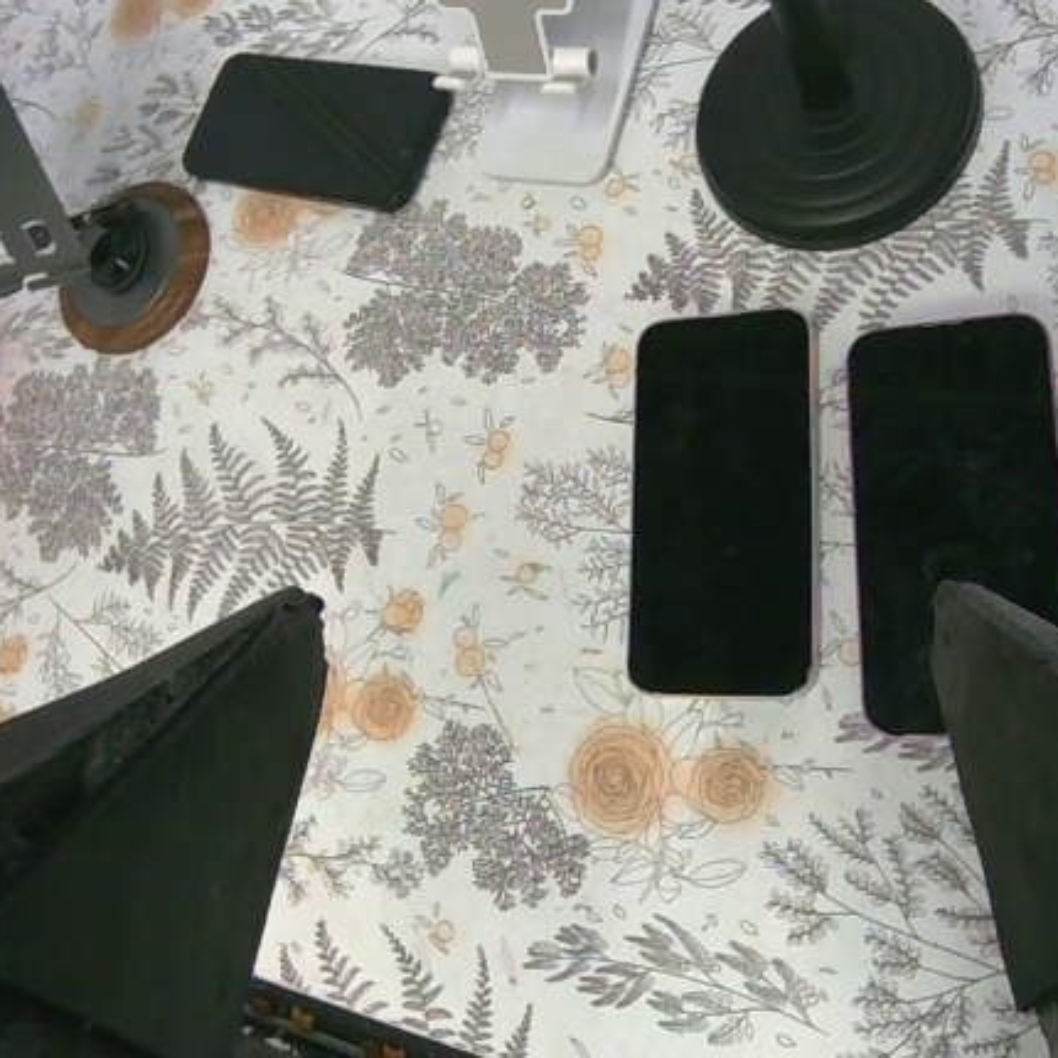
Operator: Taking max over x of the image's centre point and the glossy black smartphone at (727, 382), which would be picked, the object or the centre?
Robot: The object
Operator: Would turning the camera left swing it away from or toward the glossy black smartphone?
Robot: Away from
